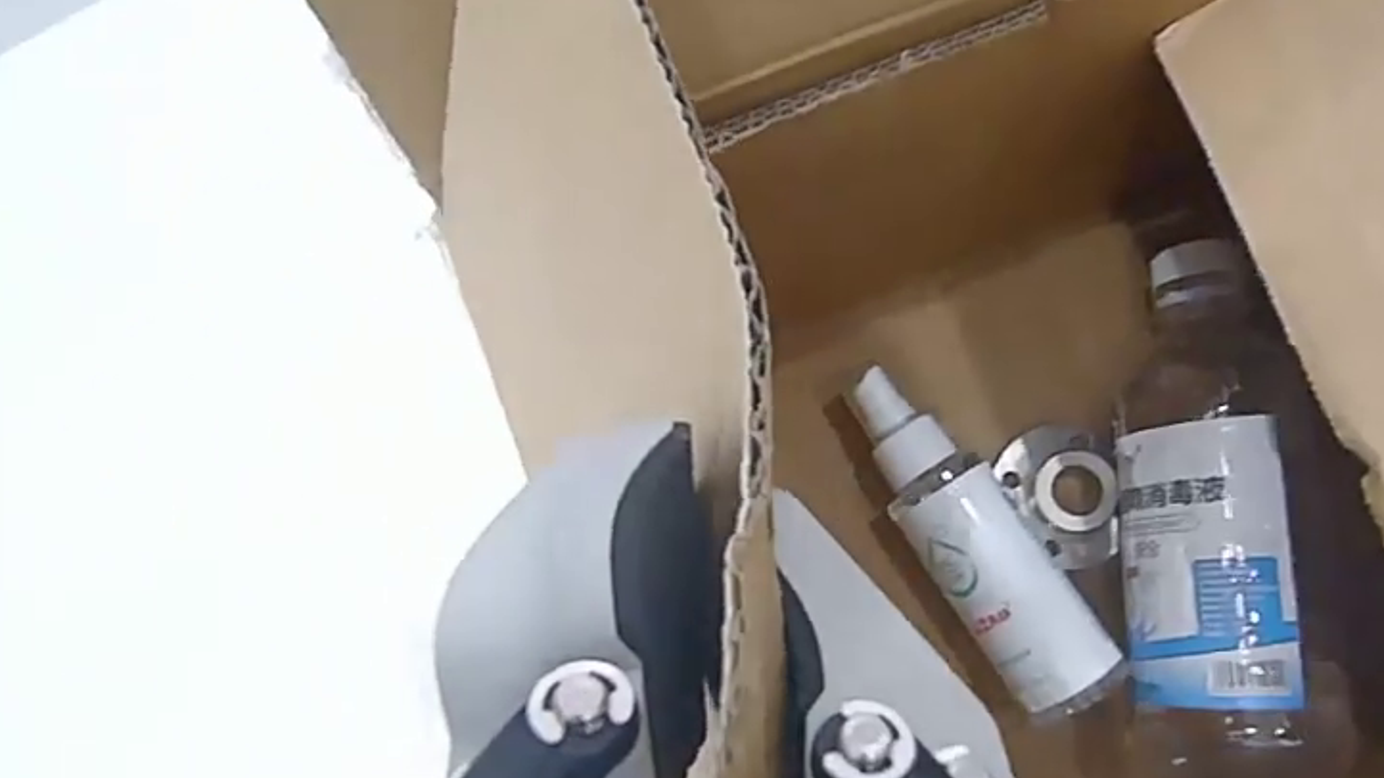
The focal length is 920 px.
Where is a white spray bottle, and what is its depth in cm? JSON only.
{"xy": [982, 568], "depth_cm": 31.1}
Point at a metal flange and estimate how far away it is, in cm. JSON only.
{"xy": [1070, 487], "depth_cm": 34.3}
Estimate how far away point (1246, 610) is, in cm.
27.9
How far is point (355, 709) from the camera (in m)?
0.372
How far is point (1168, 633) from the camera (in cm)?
29.1
